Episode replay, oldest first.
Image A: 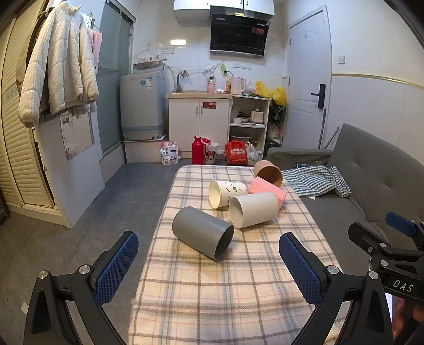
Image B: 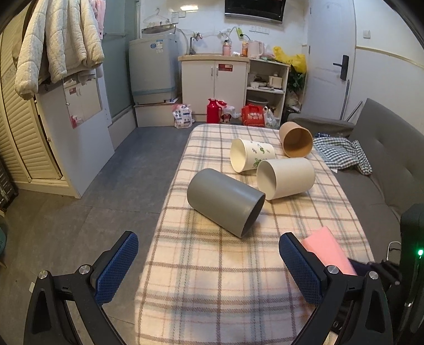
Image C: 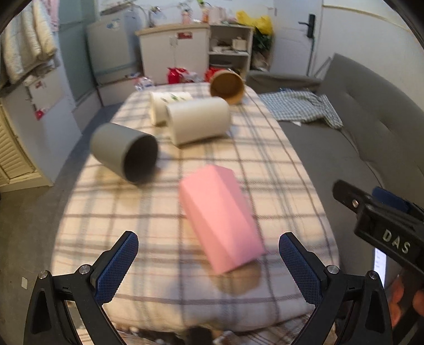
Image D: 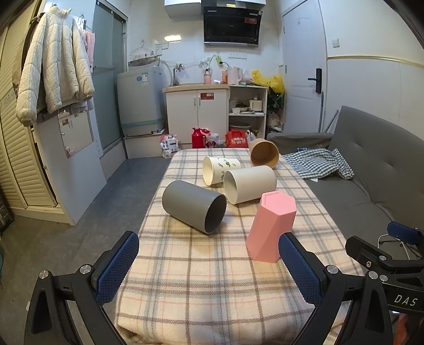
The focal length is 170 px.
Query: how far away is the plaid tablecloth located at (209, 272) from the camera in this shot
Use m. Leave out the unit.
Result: 0.21
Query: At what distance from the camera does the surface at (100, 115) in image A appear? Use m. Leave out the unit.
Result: 1.35
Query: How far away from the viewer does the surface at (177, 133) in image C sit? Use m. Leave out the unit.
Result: 0.25
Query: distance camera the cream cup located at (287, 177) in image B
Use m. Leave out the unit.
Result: 0.27
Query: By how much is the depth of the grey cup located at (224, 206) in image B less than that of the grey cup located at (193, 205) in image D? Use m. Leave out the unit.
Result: 0.05
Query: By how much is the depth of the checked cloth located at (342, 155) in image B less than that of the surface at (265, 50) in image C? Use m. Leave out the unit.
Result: 0.88
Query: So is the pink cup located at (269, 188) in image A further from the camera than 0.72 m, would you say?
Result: No.
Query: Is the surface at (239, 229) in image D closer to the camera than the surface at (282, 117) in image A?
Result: Yes.
